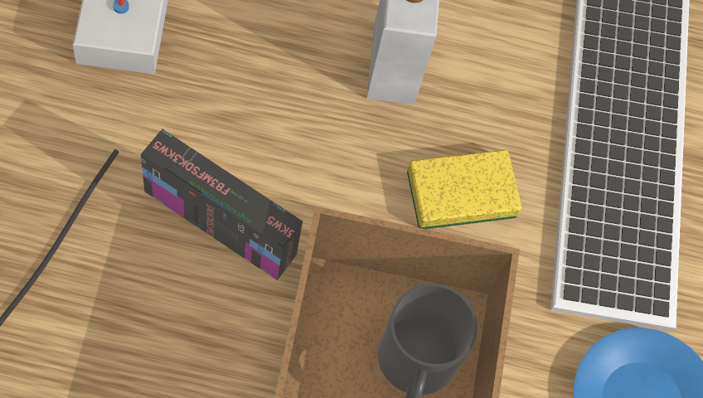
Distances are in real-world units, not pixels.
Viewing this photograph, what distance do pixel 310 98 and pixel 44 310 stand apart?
0.365 meters

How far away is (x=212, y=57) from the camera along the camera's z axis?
1.417m

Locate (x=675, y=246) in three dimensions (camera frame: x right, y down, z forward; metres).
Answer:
(0.344, 0.051, 1.369)

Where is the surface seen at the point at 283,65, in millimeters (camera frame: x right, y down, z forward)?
(-75, -147, 1422)

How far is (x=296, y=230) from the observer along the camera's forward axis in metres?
1.251

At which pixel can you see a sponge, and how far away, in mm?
(463, 189), 1356 mm

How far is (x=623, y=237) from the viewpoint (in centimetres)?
136.4

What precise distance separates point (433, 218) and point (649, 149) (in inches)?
10.31

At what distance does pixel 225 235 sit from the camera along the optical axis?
1307mm

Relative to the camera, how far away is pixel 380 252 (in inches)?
50.72

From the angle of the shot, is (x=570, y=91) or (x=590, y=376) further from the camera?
(x=570, y=91)

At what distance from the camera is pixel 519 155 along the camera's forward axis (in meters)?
1.409

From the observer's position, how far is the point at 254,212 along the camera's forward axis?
1.249m

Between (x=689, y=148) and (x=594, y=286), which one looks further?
(x=689, y=148)

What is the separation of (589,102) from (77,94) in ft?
1.831

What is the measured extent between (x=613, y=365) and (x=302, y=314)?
0.322 m

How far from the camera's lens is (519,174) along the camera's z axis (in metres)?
1.399
